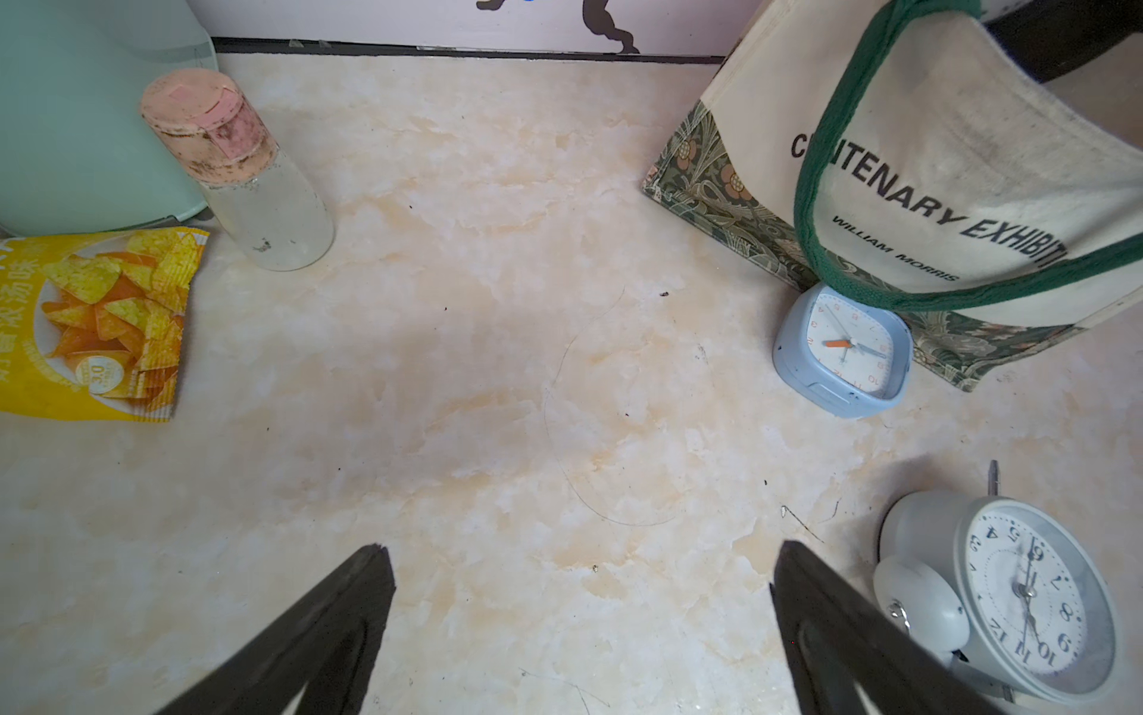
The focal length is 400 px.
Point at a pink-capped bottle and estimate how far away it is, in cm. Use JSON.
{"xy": [247, 167], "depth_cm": 23.3}
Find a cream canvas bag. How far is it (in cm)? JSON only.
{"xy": [927, 123], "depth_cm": 18.8}
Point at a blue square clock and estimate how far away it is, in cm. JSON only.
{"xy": [843, 349], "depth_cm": 32.0}
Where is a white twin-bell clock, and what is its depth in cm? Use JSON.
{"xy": [1027, 588], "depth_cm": 24.8}
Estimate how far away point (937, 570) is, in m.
0.249
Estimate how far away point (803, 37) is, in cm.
23.0
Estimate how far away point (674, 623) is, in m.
0.251
